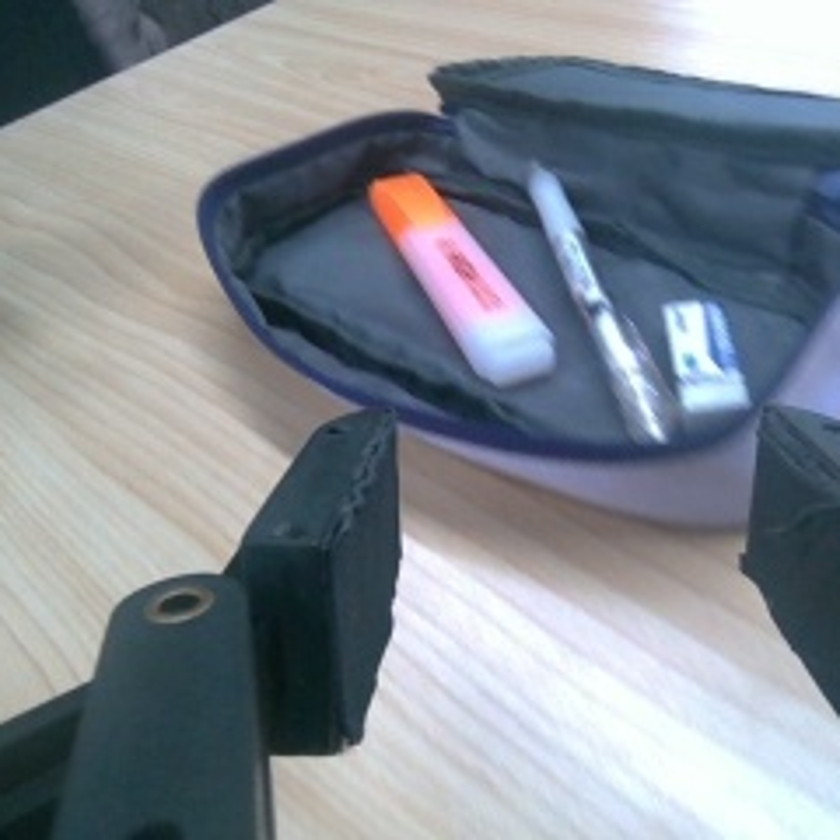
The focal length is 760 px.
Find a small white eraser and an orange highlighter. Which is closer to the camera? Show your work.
Small white eraser: pixel (705, 344), depth ≈ 21.5 cm
Orange highlighter: pixel (460, 274), depth ≈ 24.7 cm
Depths: 21.5 < 24.7
Closer to the camera: small white eraser
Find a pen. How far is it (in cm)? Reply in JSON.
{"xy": [607, 327], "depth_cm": 23.0}
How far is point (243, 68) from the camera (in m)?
0.46
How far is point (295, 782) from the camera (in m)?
0.17
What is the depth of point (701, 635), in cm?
17.5
